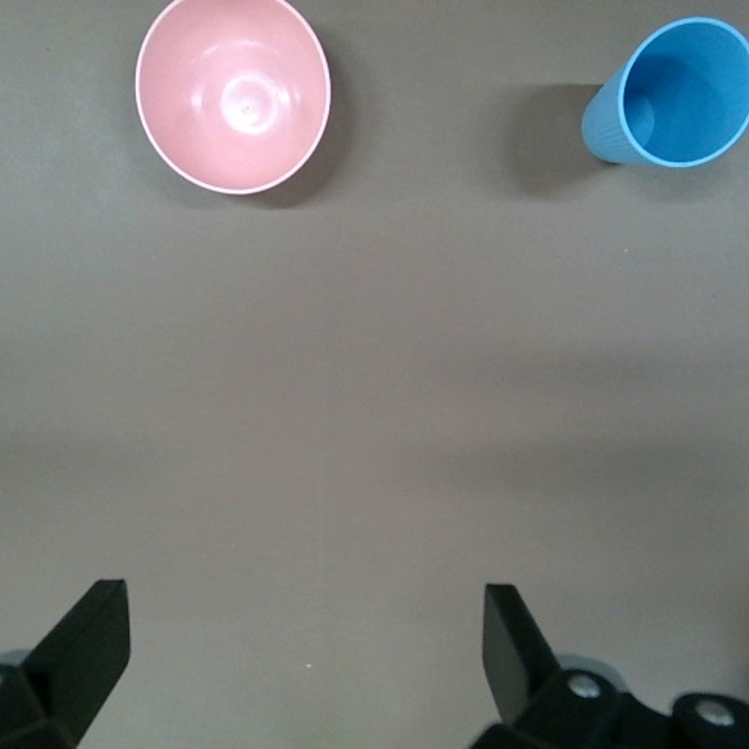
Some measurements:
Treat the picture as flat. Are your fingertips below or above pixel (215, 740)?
above
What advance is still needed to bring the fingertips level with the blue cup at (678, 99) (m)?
0.286 m
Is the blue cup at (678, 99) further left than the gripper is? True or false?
false
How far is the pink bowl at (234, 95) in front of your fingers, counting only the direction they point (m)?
0.321 m
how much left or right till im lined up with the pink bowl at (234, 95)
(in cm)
7.5 cm to the left
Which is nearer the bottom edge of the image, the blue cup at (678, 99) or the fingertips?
the fingertips
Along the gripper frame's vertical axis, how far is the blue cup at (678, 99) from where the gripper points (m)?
0.225 m up
